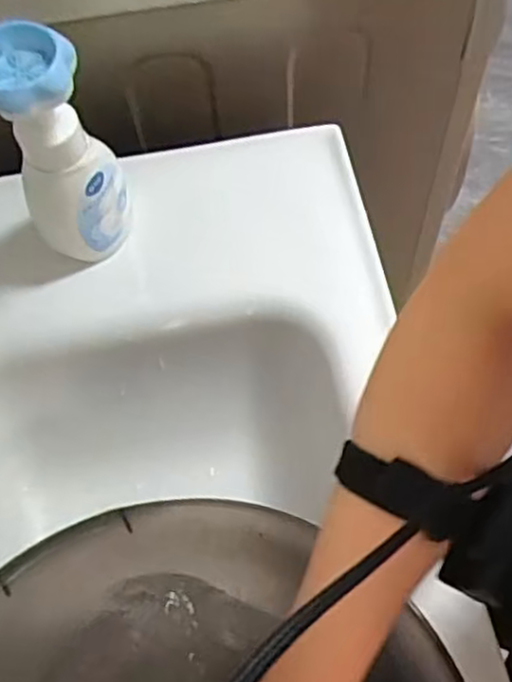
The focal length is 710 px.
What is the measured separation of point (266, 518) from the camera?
489 mm

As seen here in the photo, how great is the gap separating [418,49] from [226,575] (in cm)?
53.2

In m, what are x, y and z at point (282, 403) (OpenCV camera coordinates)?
(0.024, 0.058, 0.647)

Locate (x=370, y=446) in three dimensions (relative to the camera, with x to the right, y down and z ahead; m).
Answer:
(0.053, 0.050, 0.325)

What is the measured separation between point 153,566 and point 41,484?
16.4 cm

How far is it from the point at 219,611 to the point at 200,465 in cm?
15.3

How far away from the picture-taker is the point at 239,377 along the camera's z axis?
2.080 feet

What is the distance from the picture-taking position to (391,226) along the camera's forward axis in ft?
2.870

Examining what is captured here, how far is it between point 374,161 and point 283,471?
375 millimetres

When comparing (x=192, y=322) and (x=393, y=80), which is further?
(x=393, y=80)

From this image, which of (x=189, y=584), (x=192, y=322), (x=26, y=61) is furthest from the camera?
(x=192, y=322)

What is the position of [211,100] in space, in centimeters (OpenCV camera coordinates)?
(-4.4, -24.1, 73.4)

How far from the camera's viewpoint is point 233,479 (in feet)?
2.185

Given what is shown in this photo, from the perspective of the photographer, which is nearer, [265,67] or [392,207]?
[265,67]

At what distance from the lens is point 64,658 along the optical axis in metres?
0.515

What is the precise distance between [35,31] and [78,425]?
31.5 centimetres

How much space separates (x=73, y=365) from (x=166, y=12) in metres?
0.313

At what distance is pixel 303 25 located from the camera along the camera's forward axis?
0.672m

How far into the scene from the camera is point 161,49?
66.8 cm

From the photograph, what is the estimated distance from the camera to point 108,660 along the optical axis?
52.5cm

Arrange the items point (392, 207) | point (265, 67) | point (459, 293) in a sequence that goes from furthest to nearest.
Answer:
point (392, 207) > point (265, 67) > point (459, 293)

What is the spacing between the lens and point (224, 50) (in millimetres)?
683

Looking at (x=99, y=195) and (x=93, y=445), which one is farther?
(x=93, y=445)
